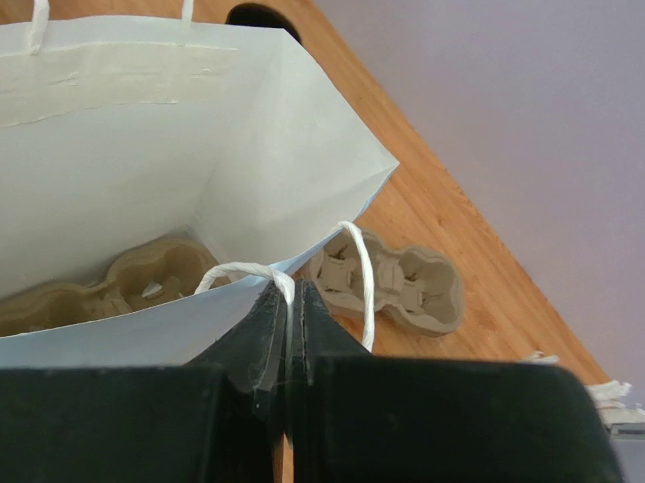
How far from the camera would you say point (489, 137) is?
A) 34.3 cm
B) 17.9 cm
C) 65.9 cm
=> C
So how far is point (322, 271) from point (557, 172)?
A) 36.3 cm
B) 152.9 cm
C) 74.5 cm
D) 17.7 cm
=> A
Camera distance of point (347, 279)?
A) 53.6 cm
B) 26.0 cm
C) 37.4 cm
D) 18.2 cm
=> A
